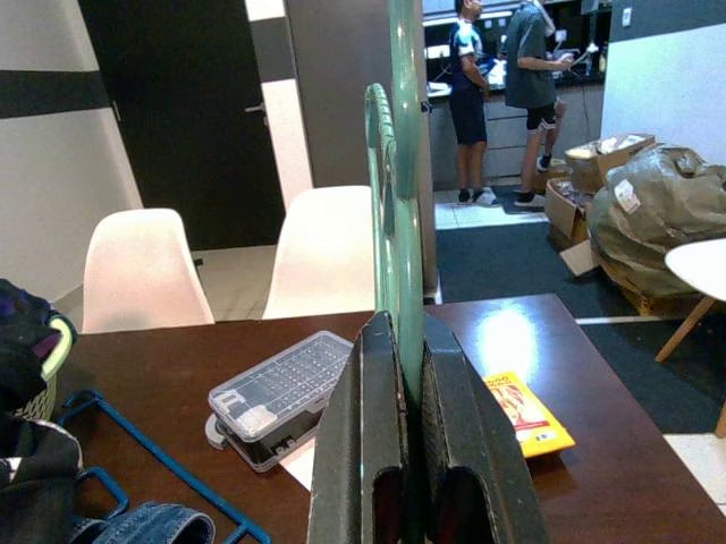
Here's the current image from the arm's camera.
The distance between the lens and the spot at pixel (x=169, y=245) is 107 cm.
Of the spot at pixel (x=40, y=501) and the spot at pixel (x=508, y=490), the one with the larger depth is the spot at pixel (x=40, y=501).
Out of the spot at pixel (x=65, y=407) and the spot at pixel (x=412, y=237), the one further from the camera is the spot at pixel (x=65, y=407).
The distance between the camera and the spot at pixel (x=199, y=490) comes out to 42 cm.
The 3D distance between the spot at pixel (x=65, y=407) and the spot at pixel (x=508, y=490) comes to 63 cm.
